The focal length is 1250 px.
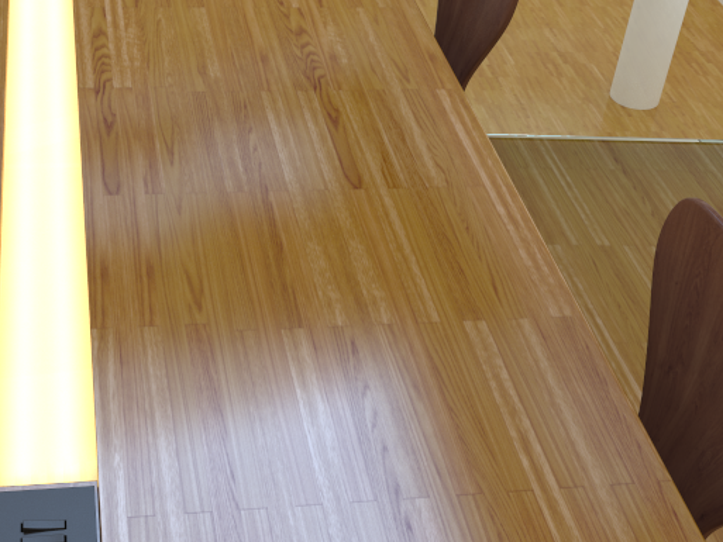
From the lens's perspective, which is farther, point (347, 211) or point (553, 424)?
point (347, 211)

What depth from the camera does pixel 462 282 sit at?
1.37m

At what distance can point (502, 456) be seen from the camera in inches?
45.7

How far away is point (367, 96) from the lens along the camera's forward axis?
1685mm

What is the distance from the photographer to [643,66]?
278 cm

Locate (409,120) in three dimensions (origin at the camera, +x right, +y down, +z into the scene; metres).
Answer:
(0.06, -0.20, 1.65)

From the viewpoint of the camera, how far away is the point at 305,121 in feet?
5.30

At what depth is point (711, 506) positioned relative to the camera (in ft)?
4.34

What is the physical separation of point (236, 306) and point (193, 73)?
0.50m

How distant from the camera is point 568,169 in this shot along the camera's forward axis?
2.77 meters

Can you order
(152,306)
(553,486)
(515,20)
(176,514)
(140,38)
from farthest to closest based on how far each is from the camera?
1. (515,20)
2. (140,38)
3. (152,306)
4. (553,486)
5. (176,514)

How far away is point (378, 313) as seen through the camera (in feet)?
4.30

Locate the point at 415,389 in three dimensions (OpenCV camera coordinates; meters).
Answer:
(0.05, 0.12, 1.22)

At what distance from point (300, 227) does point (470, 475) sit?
0.41 meters

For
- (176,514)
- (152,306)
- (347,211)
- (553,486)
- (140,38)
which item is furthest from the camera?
(140,38)

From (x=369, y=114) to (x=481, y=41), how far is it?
0.44 metres

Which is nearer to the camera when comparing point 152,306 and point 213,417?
point 213,417

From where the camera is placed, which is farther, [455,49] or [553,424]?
[455,49]

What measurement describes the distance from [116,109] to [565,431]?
736mm

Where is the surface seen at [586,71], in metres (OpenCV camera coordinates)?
(0.49, -0.44, 2.77)

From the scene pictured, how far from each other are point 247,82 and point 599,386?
685 mm

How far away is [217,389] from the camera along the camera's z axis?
1.19 meters

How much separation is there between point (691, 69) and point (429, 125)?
4.43 ft
